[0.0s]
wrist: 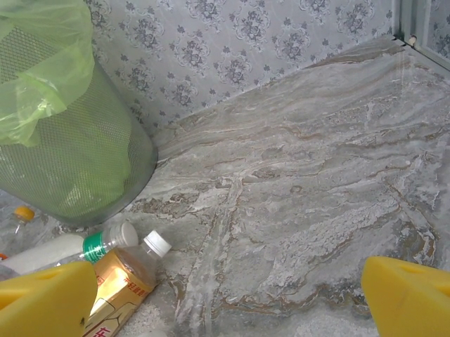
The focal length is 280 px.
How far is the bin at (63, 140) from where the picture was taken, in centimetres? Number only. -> 34
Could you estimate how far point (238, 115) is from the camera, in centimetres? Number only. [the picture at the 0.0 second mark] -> 49
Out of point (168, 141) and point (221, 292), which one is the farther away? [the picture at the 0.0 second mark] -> point (168, 141)
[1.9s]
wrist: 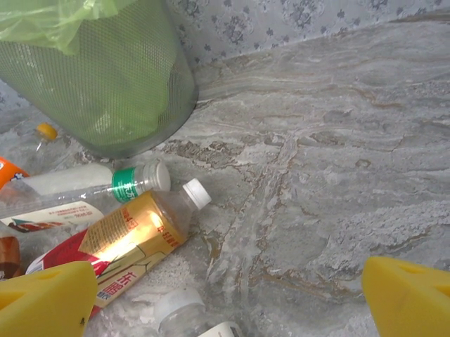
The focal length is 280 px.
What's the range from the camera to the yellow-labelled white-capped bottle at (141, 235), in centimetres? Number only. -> 24
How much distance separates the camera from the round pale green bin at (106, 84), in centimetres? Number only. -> 31
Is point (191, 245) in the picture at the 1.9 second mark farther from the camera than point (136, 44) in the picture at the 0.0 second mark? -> nope
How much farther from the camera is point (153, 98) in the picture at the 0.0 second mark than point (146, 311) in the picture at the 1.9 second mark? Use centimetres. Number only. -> 29
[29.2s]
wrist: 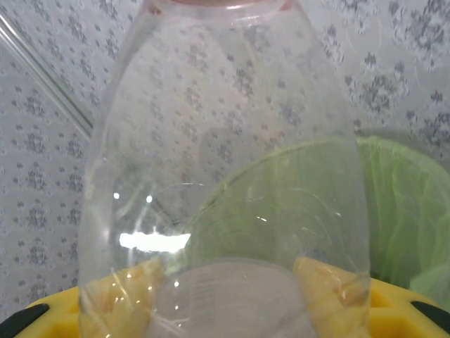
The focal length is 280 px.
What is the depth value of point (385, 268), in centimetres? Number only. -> 38
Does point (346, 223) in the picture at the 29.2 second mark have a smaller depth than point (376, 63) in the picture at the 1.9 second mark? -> yep
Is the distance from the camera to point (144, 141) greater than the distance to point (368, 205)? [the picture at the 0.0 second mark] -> yep
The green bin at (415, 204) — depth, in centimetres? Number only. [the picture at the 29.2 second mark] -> 25
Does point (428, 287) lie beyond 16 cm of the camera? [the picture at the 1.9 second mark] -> nope
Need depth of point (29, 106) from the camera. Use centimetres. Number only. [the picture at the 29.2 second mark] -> 63
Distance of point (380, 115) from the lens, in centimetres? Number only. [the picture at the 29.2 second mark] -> 36
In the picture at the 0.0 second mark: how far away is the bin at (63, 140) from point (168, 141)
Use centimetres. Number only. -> 21
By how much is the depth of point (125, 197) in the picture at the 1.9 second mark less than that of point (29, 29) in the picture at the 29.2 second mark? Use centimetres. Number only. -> 27
